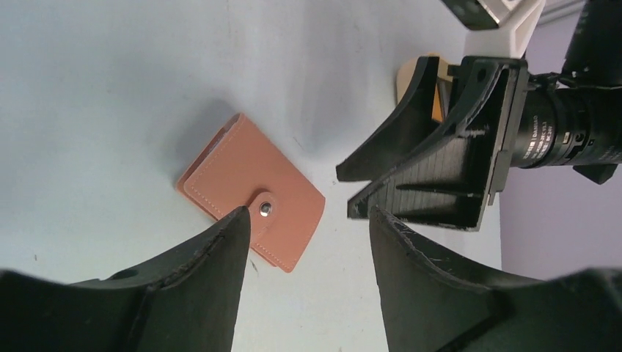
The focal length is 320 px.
Does point x=109, y=34 lie beyond 0.08 m of the camera?
[1] Yes
[2] No
1
Does point x=453, y=301 lie beyond 0.1 m of the camera?
[1] Yes
[2] No
2
Does point x=291, y=188 lie beyond 0.5 m of the camera?
[1] Yes
[2] No
2
Does point x=169, y=290 lie beyond 0.16 m of the camera?
[1] Yes
[2] No
2
Does point x=267, y=236 lie beyond 0.34 m of the camera?
[1] No
[2] Yes
1
Does point x=164, y=101 lie beyond 0.45 m of the camera?
[1] Yes
[2] No
2
Would you say point x=204, y=103 lies more than 0.3 m from where the camera is?
[1] Yes
[2] No
2
If you stretched a string from point x=109, y=34 straight to point x=169, y=290, how long would it be?
[1] 0.132 m
[2] 0.190 m
2
